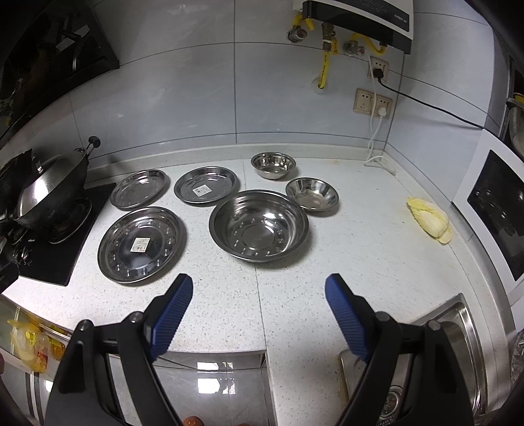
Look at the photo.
Is the large bowl located at column 259, row 225 narrow enough for gripper fingers that max out at 100 mm? (yes/no) No.
The large bowl located at column 259, row 225 doesn't move. Which way, right or left, does the large plate located at column 141, row 245 need to travel in the image to reach it? Right.
